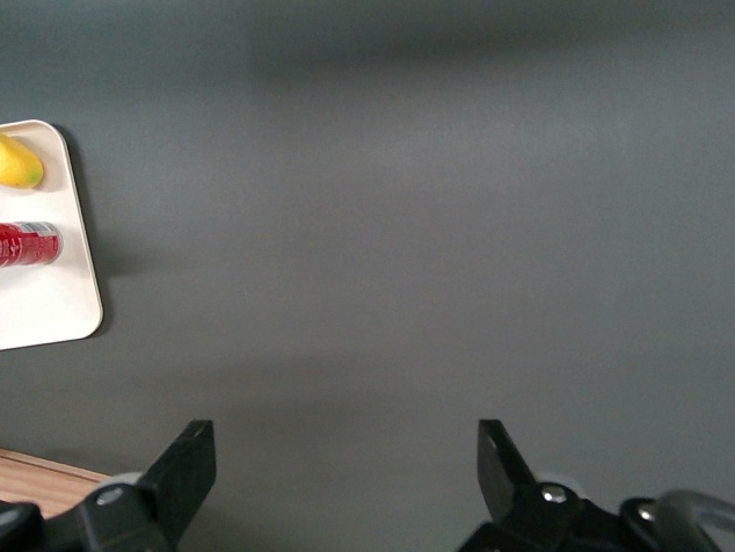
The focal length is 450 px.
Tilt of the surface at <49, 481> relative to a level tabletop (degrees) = 81
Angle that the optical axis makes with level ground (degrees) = 83
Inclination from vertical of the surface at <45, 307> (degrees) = 89
